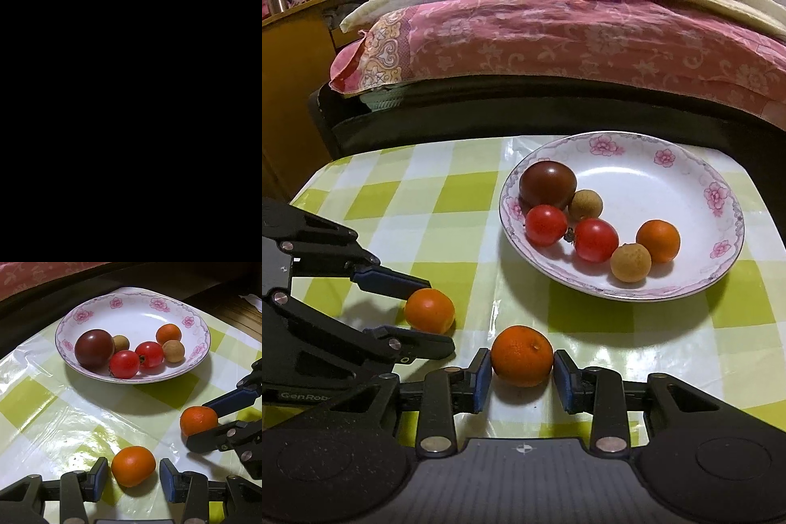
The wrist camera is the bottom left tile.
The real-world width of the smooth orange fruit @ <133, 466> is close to 0.03 metres.
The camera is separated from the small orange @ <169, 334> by 0.22 metres.
